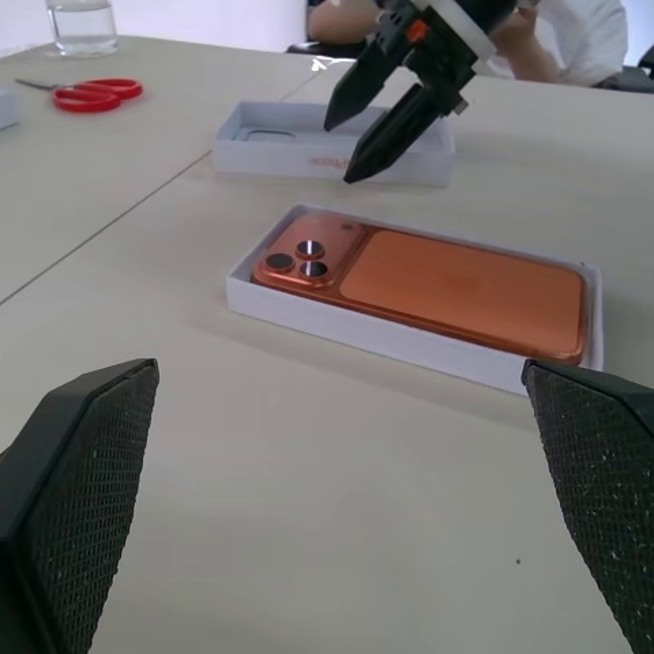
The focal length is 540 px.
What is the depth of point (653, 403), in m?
0.073
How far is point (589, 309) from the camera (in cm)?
26.7
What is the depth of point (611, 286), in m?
0.304
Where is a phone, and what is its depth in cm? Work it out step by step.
Pixel: (511, 303)
Opposite edges: (267, 247), (587, 321)
Span in pixels = sqrt((587 - 267)**2 + (321 - 247)**2) = 328 px
Physical span ~ 16.4 cm
Depth = focal length * physical span / span in pixels = 540 * 16.4 / 328 = 27.0 cm
